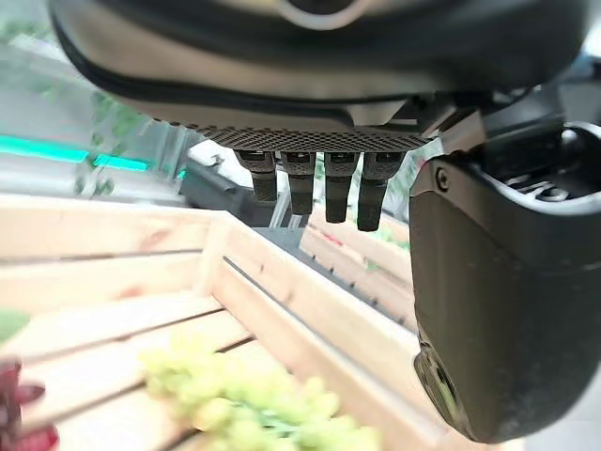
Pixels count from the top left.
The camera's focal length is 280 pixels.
Question: Which of these is closer to the viewer: pixel (503,370) or pixel (95,367)?
Answer: pixel (503,370)

Question: What is the depth value of pixel (219,289)? In mm, please. Number only.
Answer: 439

Question: please estimate depth for pixel (128,282)
In mm, please. Number only.
Answer: 371

Question: Tell me how far into the scene pixel (365,252) sits, measured from the camera. In mm, please. Number only.
Answer: 658

Question: Depth estimate for pixel (531,325), please. In mm, please. Number only.
Answer: 66

Question: How far are pixel (531,325) and pixel (503,370) from each other? In mm, please. Number only.
Answer: 17

Question: Estimate the camera's range to pixel (108,302). In mm, please. Number only.
Answer: 358

